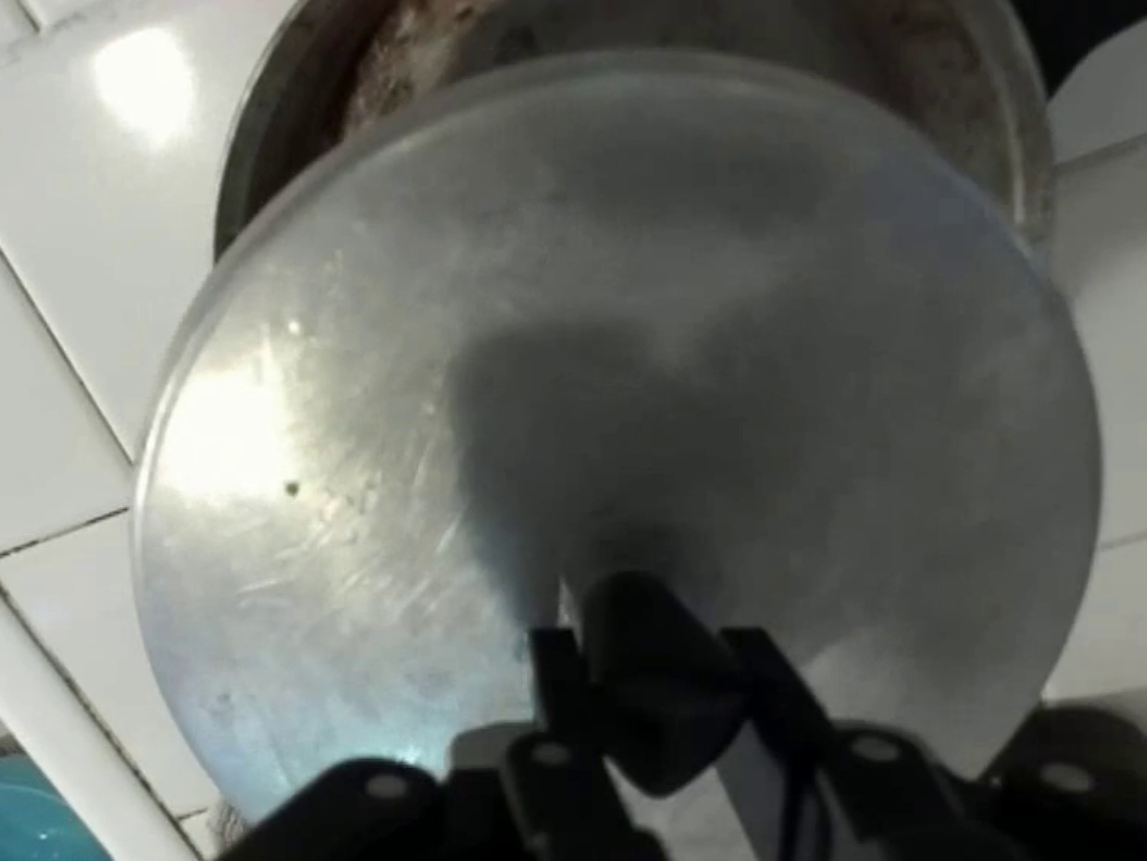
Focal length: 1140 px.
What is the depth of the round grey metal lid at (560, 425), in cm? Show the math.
Real span ≈ 13.7 cm
Edge pixels: (149, 453), (1090, 390)
Apparent span = √((1090 - 149)² + (453 - 390)²) = 943 px
Depth = focal length × real span / apparent span = 1140 × 13.7 / 943 = 16.6 cm
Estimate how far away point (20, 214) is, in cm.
27.4
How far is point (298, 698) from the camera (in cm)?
18.7
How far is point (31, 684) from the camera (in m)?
0.352
